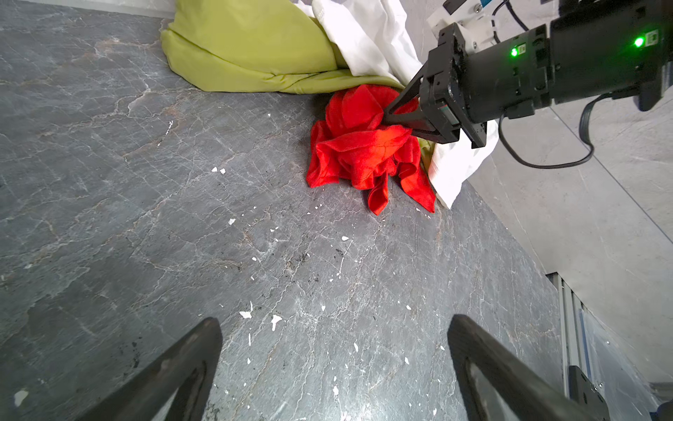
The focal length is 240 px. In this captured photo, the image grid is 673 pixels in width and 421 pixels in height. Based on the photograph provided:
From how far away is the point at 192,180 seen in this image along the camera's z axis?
214 millimetres

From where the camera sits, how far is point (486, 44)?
234 millimetres

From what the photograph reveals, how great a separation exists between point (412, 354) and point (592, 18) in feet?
0.93

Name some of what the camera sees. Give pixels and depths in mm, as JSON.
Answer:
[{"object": "dark grey marbled desk", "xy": [145, 218], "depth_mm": 181}]

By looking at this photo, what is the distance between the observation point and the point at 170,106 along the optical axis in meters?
0.24

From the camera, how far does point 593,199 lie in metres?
0.46

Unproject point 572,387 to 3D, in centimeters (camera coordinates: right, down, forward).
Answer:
(34.8, 25.3, 34.5)

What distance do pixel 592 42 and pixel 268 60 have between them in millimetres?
273

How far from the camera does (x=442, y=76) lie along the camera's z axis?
0.19 m

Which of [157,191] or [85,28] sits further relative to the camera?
[85,28]

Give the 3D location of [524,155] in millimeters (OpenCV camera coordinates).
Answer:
(398, -95, 493)

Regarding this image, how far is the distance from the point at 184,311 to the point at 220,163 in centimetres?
13.0

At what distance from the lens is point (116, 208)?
17.5cm

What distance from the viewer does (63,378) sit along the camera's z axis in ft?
0.42

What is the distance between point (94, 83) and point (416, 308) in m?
0.38

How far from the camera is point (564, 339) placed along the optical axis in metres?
0.41

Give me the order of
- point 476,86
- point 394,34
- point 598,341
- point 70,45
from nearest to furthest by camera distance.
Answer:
point 476,86
point 70,45
point 394,34
point 598,341

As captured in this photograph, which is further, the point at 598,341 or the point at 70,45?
the point at 598,341
